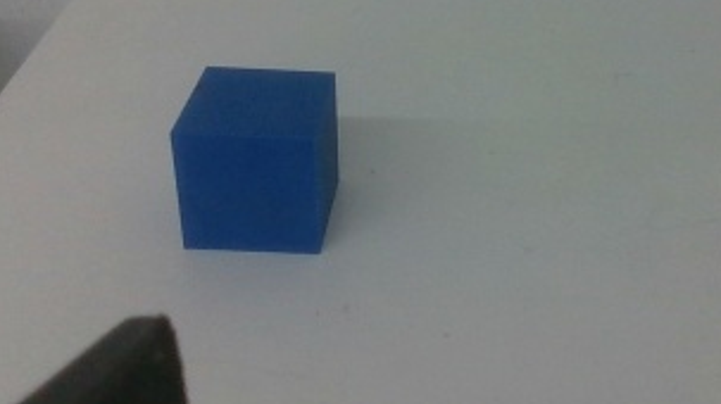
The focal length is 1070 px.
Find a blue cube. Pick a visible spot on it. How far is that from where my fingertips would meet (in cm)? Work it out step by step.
Where the fingertips would meet: pixel (530, 370), depth ≈ 11.9 cm
Blue cube: pixel (255, 129), depth ≈ 38.4 cm
Forward = object depth - fingertip depth = 38.4 - 11.9 = 26.5 cm
Right of the fingertips ≈ -9.0 cm
Down from the fingertips ≈ -2.2 cm
Straight-line distance = √(forward² + right² + down²) = √(26.5² + (-9.0)² + (-2.2)²) = 28.1 cm
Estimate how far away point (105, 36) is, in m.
0.58
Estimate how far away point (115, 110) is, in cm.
50.8
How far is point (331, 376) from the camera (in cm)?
35.6
